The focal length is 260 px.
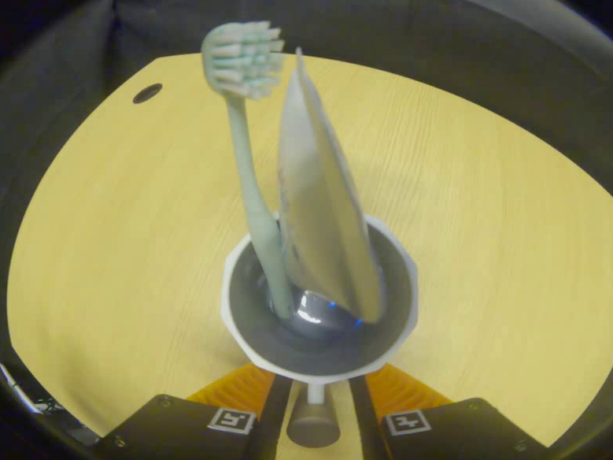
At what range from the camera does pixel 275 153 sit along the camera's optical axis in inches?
10.52

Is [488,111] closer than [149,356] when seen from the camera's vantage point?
No

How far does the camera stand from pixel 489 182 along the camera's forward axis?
249 millimetres

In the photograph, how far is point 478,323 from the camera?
0.672 feet

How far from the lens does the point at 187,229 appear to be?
245 millimetres

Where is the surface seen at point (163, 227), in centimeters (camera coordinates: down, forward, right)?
(-0.5, 24.6, -15.7)

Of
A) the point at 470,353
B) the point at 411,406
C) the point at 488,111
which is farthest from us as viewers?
the point at 488,111

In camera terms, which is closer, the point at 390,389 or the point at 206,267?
the point at 390,389

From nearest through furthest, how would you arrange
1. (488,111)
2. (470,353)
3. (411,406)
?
(411,406) < (470,353) < (488,111)

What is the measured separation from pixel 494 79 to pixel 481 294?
13.69 inches

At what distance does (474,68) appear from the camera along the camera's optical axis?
0.233m

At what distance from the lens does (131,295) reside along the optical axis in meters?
0.226

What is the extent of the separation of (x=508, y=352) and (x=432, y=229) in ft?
0.646

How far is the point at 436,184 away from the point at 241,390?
27.4cm

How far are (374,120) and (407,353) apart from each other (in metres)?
0.296

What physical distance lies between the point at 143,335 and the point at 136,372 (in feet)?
0.207

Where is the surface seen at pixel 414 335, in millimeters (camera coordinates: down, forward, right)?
(115, 208, 101)

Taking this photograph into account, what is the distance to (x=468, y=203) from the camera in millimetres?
242

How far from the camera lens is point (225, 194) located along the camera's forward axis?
25.4cm

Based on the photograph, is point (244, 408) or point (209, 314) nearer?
point (244, 408)

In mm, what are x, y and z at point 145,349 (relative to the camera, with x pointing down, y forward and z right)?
(146, 210, -184)

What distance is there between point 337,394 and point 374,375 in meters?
0.127

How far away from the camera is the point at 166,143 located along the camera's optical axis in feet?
0.913
